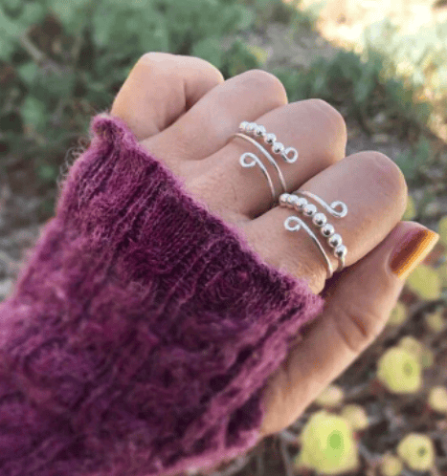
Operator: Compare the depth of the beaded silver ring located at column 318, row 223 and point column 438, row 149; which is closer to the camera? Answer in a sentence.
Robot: For the beaded silver ring located at column 318, row 223 versus point column 438, row 149, closer to the camera is the beaded silver ring located at column 318, row 223.
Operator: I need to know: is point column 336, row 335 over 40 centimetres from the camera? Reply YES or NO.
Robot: NO
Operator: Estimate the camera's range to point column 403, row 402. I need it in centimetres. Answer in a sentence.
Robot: From where the picture was taken, point column 403, row 402 is about 27.0 centimetres away.
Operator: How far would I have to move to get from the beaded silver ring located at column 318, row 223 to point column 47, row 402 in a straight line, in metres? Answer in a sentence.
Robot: A straight line from the beaded silver ring located at column 318, row 223 to point column 47, row 402 would be 0.077 metres long.
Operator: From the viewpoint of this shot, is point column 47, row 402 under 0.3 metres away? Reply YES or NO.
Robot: YES
